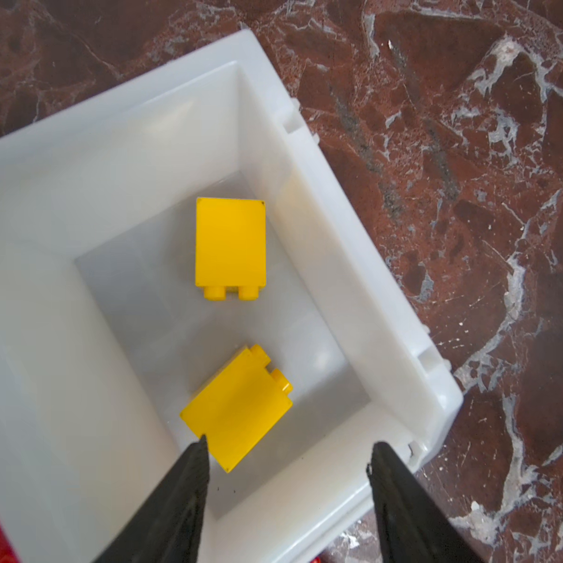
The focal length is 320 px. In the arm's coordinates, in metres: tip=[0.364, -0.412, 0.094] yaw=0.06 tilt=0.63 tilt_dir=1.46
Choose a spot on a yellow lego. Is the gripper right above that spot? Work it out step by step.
Yellow lego: pixel (233, 411)
Spot straight below the gripper: (273, 421)
Error right in the picture: about -0.017 m
Error up in the picture: about 0.004 m
Picture right, in the arm's axes = (cos(yaw), sin(yaw)) = (cos(0.06), sin(0.06)) = (0.998, 0.060)
Picture up, in the arm's axes = (-sin(yaw), cos(yaw)) = (-0.060, 0.998)
Move = error right * picture right + error up * picture up = -0.017 * (0.998, 0.060) + 0.004 * (-0.060, 0.998) = (-0.017, 0.003) m
Target = tip + move = (0.364, -0.412) + (-0.017, 0.003) = (0.347, -0.409) m
Distance to move = sqrt((-0.017)^2 + 0.003^2) = 0.017 m
Lined up (within 0.02 m)? 0.017 < 0.02, so yes
